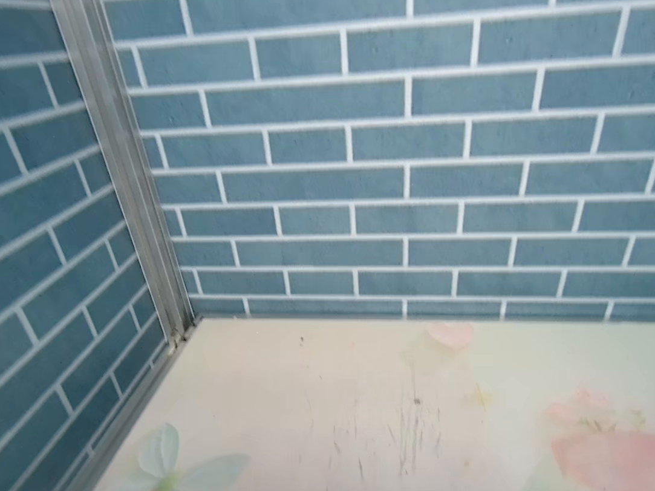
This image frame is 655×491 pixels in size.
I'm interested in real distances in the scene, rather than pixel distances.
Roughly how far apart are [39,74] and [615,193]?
57.8cm

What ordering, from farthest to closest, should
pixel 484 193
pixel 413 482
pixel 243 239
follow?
pixel 243 239 → pixel 484 193 → pixel 413 482

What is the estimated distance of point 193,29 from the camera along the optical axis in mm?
434

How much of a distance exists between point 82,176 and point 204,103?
14.3cm

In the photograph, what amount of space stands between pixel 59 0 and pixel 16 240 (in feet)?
0.71

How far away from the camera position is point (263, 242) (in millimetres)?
525

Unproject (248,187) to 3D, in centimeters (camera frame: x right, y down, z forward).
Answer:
(-9.4, -6.1, 49.7)

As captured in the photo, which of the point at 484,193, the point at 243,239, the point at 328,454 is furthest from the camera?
the point at 243,239

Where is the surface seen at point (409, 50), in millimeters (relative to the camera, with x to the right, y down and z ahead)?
(80, -174, 409)

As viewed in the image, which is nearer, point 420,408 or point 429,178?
point 420,408

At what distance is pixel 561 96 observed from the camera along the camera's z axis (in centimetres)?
40.3

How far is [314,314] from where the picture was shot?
551 mm

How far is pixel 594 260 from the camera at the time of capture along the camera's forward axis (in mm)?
466

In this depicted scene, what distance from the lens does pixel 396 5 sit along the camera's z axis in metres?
0.40

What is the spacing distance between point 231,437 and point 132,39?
1.274ft

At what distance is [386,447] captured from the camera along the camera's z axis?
13.44 inches

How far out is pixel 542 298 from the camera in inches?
19.53

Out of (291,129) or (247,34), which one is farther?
(291,129)

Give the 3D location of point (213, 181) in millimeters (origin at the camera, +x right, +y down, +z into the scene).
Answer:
(-136, -68, 500)

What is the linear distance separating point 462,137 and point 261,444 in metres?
0.35

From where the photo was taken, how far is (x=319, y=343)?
1.540 ft

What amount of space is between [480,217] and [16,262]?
45.4 cm

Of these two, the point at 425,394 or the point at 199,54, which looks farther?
the point at 199,54
